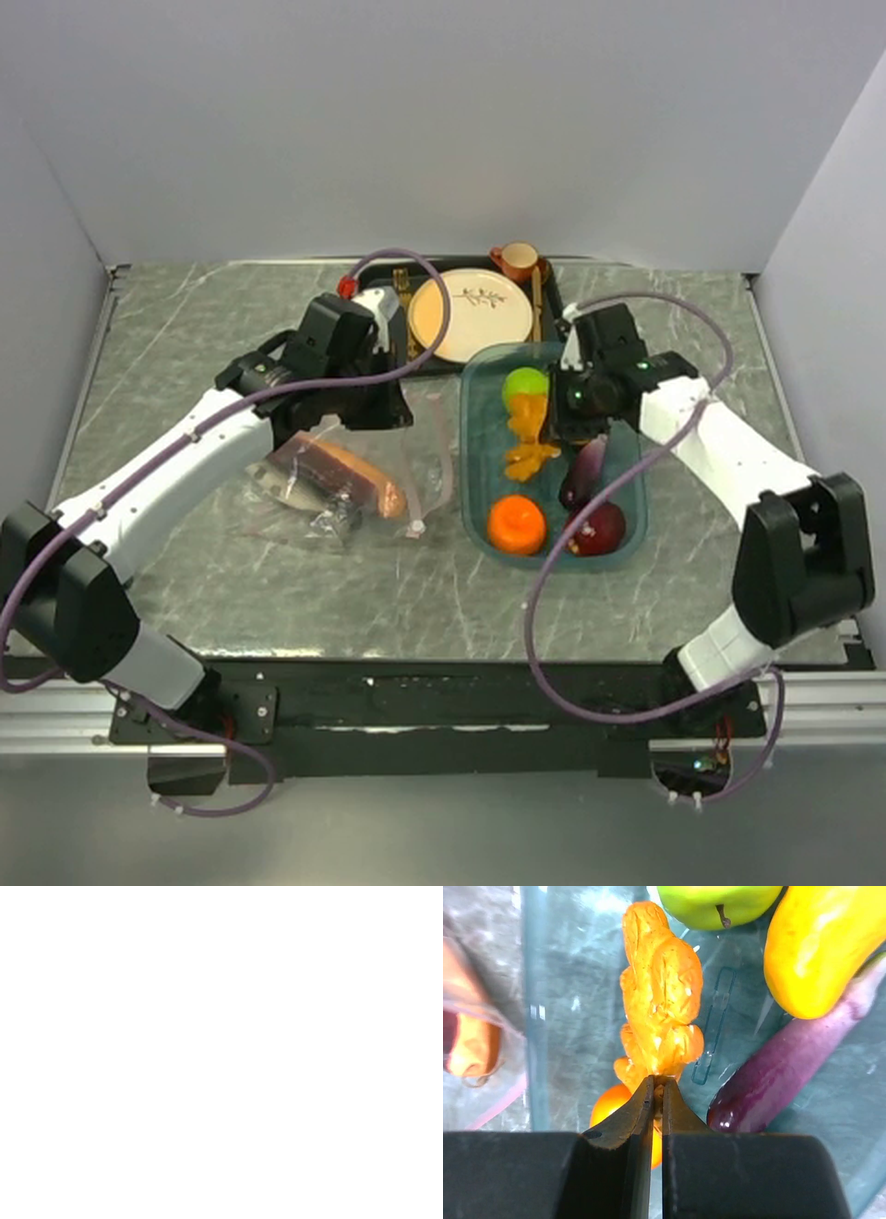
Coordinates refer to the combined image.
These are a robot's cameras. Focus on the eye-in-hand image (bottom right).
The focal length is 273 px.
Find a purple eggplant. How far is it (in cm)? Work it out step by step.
Pixel: (775, 1081)
Edge pixels: (783, 1028), (821, 1065)
Apparent size = √((821 - 783)² + (1065 - 1028)²) = 53 px
Physical size ≈ 3.7 cm
Depth = focal length · physical size / apparent size = 273 · 3.7 / 53 = 19.1 cm
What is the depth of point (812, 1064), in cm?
18.5
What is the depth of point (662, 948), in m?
0.14
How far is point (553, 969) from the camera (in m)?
0.27
